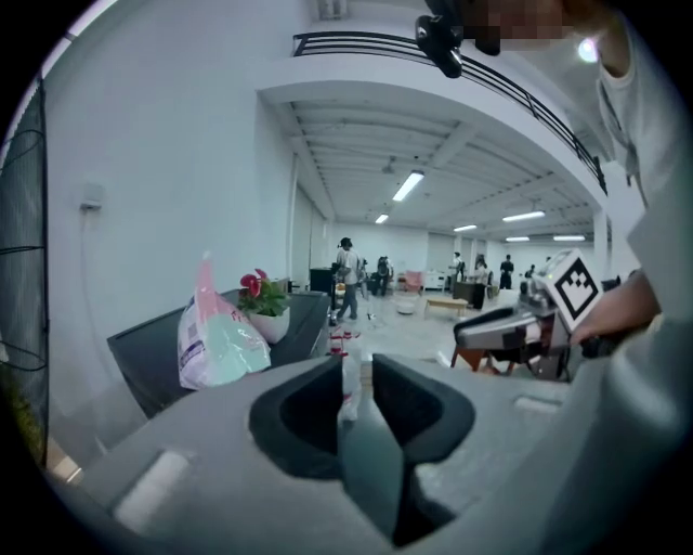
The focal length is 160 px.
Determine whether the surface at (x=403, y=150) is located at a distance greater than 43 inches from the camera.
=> yep
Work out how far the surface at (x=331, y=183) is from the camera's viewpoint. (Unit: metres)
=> about 3.154 metres
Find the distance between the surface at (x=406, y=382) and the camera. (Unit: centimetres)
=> about 6.5 centimetres
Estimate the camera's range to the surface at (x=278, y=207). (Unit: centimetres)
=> about 164.4 centimetres
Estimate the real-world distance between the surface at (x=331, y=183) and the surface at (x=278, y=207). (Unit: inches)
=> about 77.1 inches
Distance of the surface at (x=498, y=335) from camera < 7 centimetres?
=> nope
